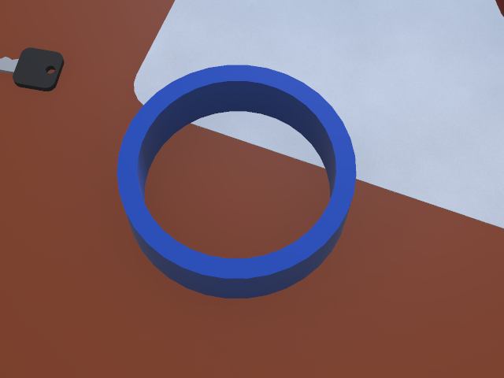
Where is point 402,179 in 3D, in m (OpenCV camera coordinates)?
(0.062, -0.004, 0.332)

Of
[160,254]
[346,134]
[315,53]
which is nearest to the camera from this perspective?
[160,254]

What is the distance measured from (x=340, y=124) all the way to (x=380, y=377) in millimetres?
97

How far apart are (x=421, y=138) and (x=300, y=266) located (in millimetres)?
86

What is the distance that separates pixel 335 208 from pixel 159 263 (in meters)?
0.070

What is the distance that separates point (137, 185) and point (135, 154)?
0.043 feet

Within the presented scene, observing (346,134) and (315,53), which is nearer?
(346,134)

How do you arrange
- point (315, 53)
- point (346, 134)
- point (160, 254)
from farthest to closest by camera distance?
point (315, 53) → point (346, 134) → point (160, 254)

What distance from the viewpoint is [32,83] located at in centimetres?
34.7

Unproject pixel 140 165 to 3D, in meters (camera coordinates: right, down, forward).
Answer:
(-0.044, -0.009, 0.315)

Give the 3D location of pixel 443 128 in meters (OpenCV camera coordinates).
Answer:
(0.082, -0.026, 0.342)

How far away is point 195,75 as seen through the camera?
1.063 feet

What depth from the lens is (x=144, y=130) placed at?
313 mm

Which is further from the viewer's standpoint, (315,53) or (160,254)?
(315,53)

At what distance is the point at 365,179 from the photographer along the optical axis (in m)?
0.332

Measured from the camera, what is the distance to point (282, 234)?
321 mm

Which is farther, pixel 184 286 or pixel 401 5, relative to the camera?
pixel 401 5

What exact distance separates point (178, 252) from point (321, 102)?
0.274 feet

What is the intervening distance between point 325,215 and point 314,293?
3.3cm

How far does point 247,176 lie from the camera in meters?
0.332

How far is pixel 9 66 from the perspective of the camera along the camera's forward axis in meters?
0.351

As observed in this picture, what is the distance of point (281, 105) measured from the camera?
1.086 feet

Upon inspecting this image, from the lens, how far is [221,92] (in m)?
0.330
